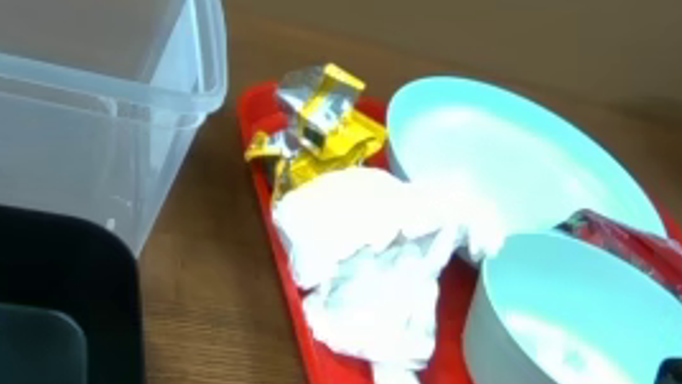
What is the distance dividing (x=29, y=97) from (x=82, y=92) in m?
0.02

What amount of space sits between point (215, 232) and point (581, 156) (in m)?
0.28

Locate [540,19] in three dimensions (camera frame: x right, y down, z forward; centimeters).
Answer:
(16.2, -14.3, 68.7)

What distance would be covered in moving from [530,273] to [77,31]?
27.4 cm

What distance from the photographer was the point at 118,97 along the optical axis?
29.1cm

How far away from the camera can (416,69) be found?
2.137 feet

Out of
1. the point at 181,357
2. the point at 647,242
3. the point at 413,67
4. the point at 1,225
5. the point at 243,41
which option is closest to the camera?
the point at 1,225

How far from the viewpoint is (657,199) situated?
0.63 meters

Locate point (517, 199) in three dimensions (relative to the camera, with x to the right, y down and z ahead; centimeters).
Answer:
(10.6, 0.3, 52.4)

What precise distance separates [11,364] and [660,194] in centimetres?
49.6

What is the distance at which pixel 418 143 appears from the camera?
0.52 meters

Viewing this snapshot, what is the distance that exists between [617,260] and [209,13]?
23.2 cm

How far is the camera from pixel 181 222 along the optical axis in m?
0.40

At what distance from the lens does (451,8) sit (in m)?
0.66

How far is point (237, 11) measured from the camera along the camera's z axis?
0.61 metres

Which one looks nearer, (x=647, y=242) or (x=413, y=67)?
(x=647, y=242)

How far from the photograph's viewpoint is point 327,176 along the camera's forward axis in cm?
39.4

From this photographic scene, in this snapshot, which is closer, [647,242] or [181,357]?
[181,357]

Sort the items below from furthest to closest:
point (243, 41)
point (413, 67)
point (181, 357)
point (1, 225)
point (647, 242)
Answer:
point (413, 67)
point (243, 41)
point (647, 242)
point (181, 357)
point (1, 225)

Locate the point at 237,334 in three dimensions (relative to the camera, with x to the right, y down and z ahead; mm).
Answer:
(-44, 59, 354)

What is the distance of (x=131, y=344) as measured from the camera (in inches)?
11.21

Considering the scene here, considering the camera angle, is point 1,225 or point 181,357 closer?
point 1,225
